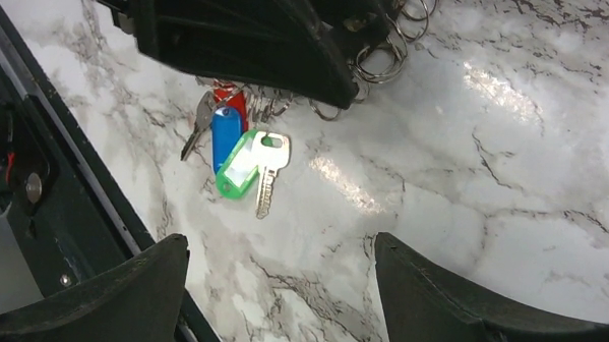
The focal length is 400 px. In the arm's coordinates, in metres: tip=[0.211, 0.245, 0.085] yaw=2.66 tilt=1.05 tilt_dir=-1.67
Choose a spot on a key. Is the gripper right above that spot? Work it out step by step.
Key: pixel (205, 110)
Spot straight below the gripper: (359, 233)
Error right in the picture ~ -0.108 m
Error up in the picture ~ 0.080 m
Picture right, in the arm's axes = (cos(yaw), sin(yaw)) = (cos(2.66), sin(2.66)) = (-0.886, 0.463)
Picture up, in the arm's axes = (-sin(yaw), cos(yaw)) = (-0.463, -0.886)
Move = error right * picture right + error up * picture up = -0.108 * (-0.886, 0.463) + 0.080 * (-0.463, -0.886) = (0.059, -0.121) m
Goal = tip + move = (0.211, 0.245) + (0.059, -0.121) = (0.270, 0.124) m
Distance to move = sqrt(0.059**2 + (-0.121)**2) = 0.135 m
Lined up (within 0.02 m)? 0.135 >= 0.02, so no
